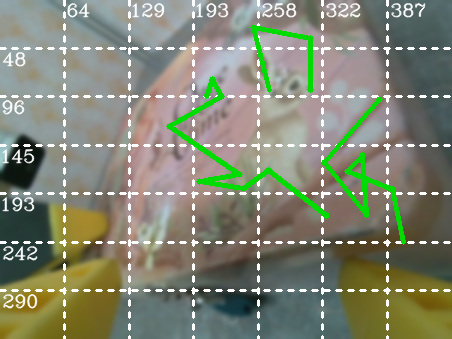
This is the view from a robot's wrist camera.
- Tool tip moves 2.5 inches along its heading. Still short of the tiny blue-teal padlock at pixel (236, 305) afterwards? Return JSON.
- {"estimate": false}
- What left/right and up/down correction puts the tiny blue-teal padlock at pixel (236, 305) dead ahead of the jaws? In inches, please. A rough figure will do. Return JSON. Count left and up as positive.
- {"left_in": 0, "up_in": -3}
